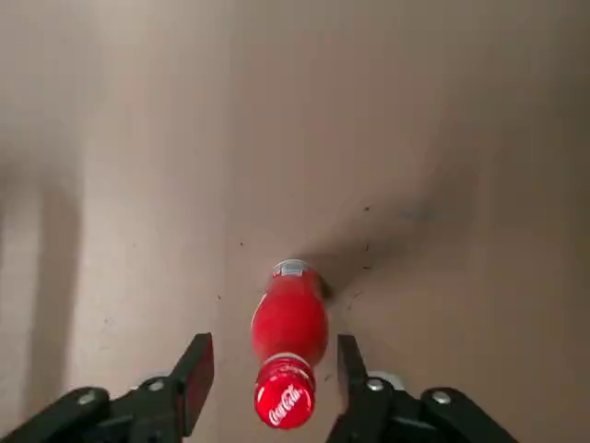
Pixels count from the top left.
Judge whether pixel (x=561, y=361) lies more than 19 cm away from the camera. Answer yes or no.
Yes
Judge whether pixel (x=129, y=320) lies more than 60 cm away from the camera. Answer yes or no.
No
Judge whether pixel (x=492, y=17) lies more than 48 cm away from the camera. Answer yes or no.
No
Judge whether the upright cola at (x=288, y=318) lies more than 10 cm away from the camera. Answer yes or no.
Yes
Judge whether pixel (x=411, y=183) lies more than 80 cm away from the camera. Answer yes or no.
No
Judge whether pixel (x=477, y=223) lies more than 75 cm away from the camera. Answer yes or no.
No
